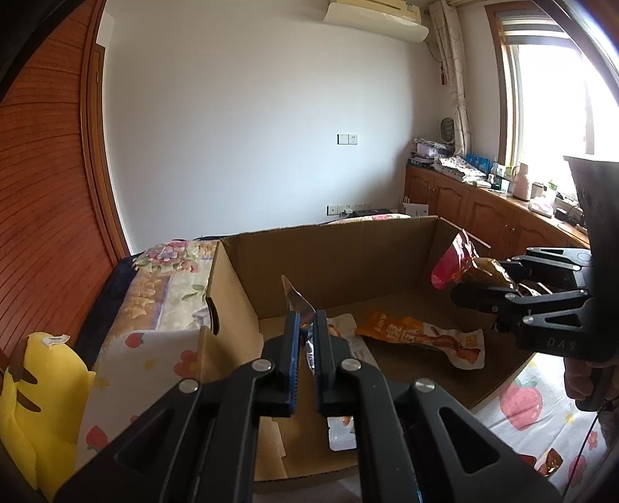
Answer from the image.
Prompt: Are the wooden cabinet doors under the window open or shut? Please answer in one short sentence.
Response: The cabinet doors are shut.

Prompt: Estimate the camera's range to the spot at x=406, y=141. No need to be exact. Spell it out.
Response: one hundred seventy-nine centimetres

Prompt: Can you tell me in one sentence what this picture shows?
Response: A black gripper reaches toward a cardboard box holding a few snack-like packets, while another gripper at the right holds a shiny pink and gold wrapper in a room with a window and wooden cabinets.

Prompt: Is it more than 19 centimetres from the camera to the white packet at x=362, y=353? True or false?
Response: true

Prompt: Next: the orange packet at x=422, y=337 or the open cardboard box at x=341, y=267, which is closer to the camera?
Response: the orange packet

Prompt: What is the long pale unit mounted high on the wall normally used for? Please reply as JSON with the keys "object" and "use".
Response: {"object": "air conditioner", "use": "cooling or heating the air in a room"}

Prompt: Let me know the depth of the spot at x=176, y=192. No need to be exact. Spell it out.
Response: one hundred sixty centimetres

